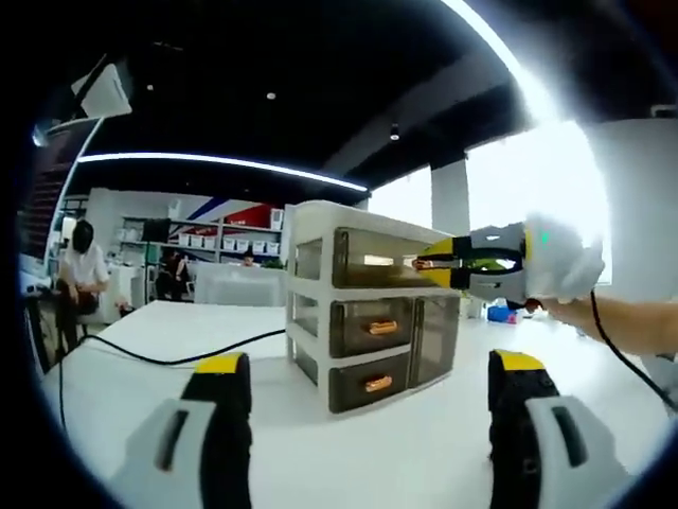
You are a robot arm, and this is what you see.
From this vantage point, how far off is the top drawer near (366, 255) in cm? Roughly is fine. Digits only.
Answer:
23
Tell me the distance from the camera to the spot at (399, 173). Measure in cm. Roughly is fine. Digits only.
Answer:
361
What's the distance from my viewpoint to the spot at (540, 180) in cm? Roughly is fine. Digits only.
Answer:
167
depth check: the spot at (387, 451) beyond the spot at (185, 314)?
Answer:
No
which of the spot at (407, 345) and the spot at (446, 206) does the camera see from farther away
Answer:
spot at (446, 206)
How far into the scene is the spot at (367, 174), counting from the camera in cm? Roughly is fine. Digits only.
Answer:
392
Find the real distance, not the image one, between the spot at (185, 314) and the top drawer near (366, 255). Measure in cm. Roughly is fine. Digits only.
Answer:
64
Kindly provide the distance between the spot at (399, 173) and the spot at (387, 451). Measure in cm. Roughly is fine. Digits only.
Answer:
391
